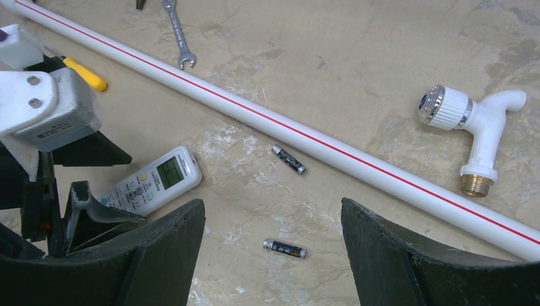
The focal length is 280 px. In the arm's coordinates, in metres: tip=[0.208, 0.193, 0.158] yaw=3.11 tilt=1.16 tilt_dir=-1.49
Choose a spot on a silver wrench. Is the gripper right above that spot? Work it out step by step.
Silver wrench: pixel (186, 57)
Spot straight below the gripper: (306, 227)
Gap right in the picture ≈ -0.149 m
Gap up in the picture ≈ 0.218 m
Picture right, in the arm's axes = (cos(yaw), sin(yaw)) = (cos(3.11), sin(3.11)) = (-1.000, 0.032)
Picture up, in the arm's axes = (-sin(yaw), cos(yaw)) = (-0.032, -1.000)
Move = gap right × picture right + gap up × picture up = -0.149 × (-1.000, 0.032) + 0.218 × (-0.032, -1.000) = (0.142, -0.223) m
Goal = tip + move = (0.208, 0.193) + (0.142, -0.223) = (0.350, -0.030) m
Distance to move = √(0.142² + (-0.223)²) = 0.264 m
Lined up (within 0.02 m)? 0.264 ≥ 0.02, so no
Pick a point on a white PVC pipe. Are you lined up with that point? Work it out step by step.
White PVC pipe: pixel (499, 229)
Spot straight below the gripper: (306, 227)
Gap right in the picture ≈ 0.157 m
Gap up in the picture ≈ -0.008 m
Picture right, in the arm's axes = (cos(yaw), sin(yaw)) = (cos(3.11), sin(3.11)) = (-1.000, 0.032)
Picture up, in the arm's axes = (-sin(yaw), cos(yaw)) = (-0.032, -1.000)
Move = gap right × picture right + gap up × picture up = 0.157 × (-1.000, 0.032) + (-0.008) × (-0.032, -1.000) = (-0.157, 0.013) m
Goal = tip + move = (0.208, 0.193) + (-0.157, 0.013) = (0.051, 0.206) m
Distance to move = √((-0.157)² + 0.013²) = 0.158 m
Lined up (within 0.02 m)? 0.158 ≥ 0.02, so no
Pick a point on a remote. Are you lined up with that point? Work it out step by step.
Remote: pixel (171, 175)
Spot straight below the gripper: (306, 227)
Gap right in the picture ≈ -0.141 m
Gap up in the picture ≈ 0.055 m
Picture right, in the arm's axes = (cos(yaw), sin(yaw)) = (cos(3.11), sin(3.11)) = (-1.000, 0.032)
Picture up, in the arm's axes = (-sin(yaw), cos(yaw)) = (-0.032, -1.000)
Move = gap right × picture right + gap up × picture up = -0.141 × (-1.000, 0.032) + 0.055 × (-0.032, -1.000) = (0.139, -0.060) m
Goal = tip + move = (0.208, 0.193) + (0.139, -0.060) = (0.347, 0.133) m
Distance to move = √(0.139² + (-0.060)²) = 0.151 m
Lined up (within 0.02 m)? 0.151 ≥ 0.02, so no
